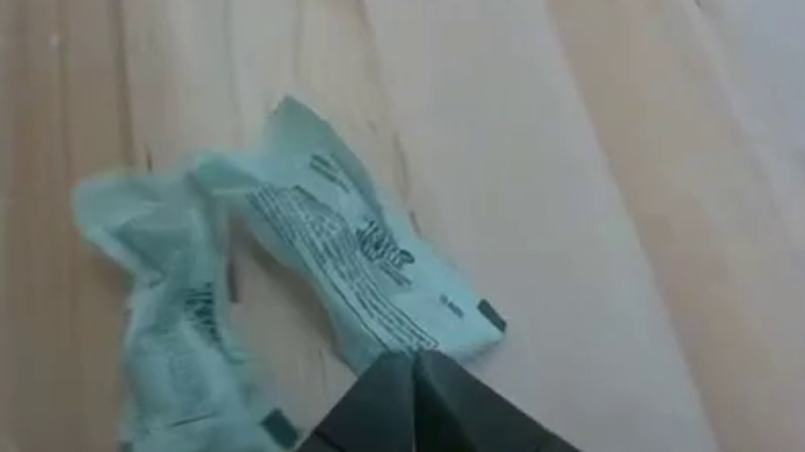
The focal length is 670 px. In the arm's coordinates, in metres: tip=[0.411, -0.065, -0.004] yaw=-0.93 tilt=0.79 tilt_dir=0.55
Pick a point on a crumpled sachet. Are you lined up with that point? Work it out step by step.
Crumpled sachet: pixel (356, 258)
Where the gripper would land if lowered straight down: (401, 390)
Gap right in the image ≈ -0.009 m
Gap up in the image ≈ 0.023 m
Image right, in the arm's axes = (cos(yaw), sin(yaw)) = (cos(-0.93), sin(-0.93)) = (0.598, -0.802)
Image up, in the arm's axes = (-sin(yaw), cos(yaw)) = (0.802, 0.598)
Move = gap right · image right + gap up · image up = -0.009 · (0.598, -0.802) + 0.023 · (0.802, 0.598) = (0.013, 0.021) m
Goal = tip + move = (0.411, -0.065) + (0.013, 0.021) = (0.424, -0.044) m
Length of the move = √(0.013² + 0.021²) = 0.025 m
Lined up (within 0.02 m)? 0.025 ≥ 0.02, so no
